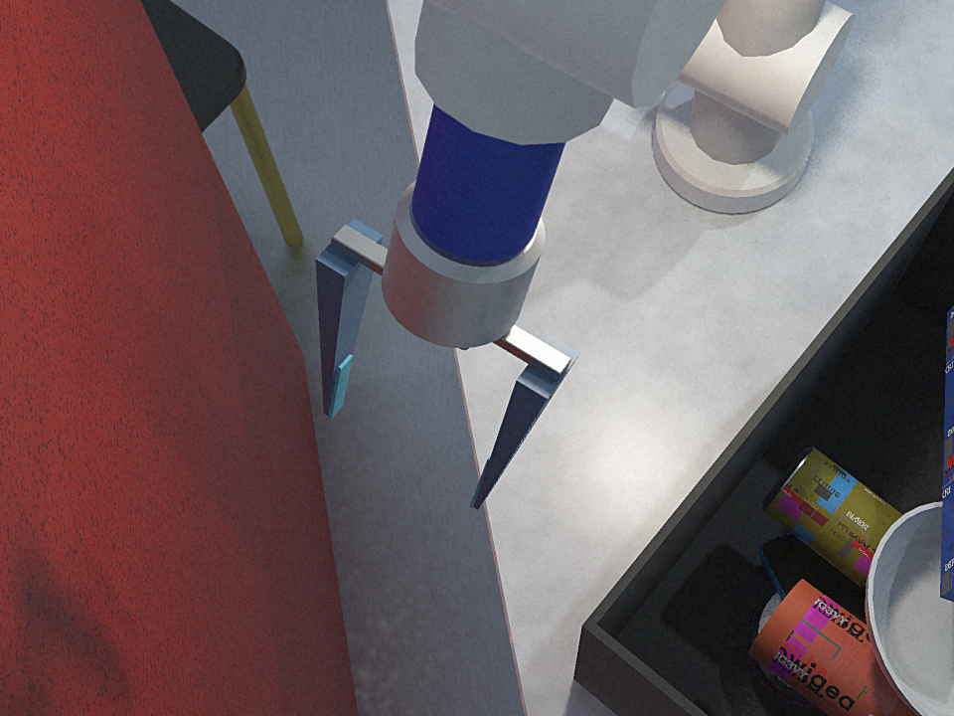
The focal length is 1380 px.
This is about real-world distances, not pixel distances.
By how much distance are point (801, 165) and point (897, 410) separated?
0.198 meters

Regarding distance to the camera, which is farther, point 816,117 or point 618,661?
point 816,117

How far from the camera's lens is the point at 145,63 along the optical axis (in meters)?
1.138

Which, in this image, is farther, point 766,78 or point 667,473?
point 667,473

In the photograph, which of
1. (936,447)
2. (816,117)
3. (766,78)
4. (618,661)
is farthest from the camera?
(816,117)

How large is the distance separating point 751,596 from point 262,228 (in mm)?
1248

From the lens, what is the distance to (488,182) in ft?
1.576

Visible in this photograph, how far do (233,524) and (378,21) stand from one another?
122.5cm

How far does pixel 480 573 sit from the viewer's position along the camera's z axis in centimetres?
185.0

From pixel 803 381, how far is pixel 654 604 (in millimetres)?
204

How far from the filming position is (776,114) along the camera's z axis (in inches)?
36.57

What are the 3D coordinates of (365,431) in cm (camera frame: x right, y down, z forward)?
(-15.6, 10.2, 192.7)

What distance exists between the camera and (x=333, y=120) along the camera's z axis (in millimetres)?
2103

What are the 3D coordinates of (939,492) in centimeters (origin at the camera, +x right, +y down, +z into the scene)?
(33.0, 9.6, 98.2)

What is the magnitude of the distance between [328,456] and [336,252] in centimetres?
135.7

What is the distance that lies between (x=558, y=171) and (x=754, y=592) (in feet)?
1.177

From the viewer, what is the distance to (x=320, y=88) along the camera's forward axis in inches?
83.62

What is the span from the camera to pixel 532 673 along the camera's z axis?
0.954m

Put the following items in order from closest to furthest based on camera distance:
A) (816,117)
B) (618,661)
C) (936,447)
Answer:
(618,661), (936,447), (816,117)

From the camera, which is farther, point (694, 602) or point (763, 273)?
point (763, 273)

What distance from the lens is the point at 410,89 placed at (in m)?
1.120

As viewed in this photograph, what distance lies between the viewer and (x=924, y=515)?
809 millimetres

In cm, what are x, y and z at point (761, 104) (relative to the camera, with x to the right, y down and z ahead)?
(19.2, -17.1, 93.0)
